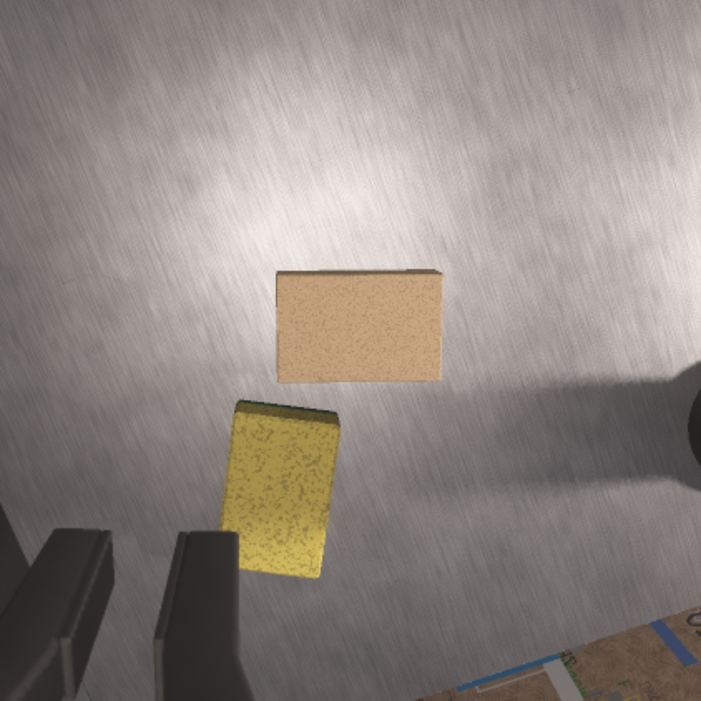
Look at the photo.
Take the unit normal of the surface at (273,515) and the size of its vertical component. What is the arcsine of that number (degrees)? 90
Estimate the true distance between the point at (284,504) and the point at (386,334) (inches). 5
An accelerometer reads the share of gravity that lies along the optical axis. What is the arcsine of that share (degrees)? 76
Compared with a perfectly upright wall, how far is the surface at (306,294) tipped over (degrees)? 90
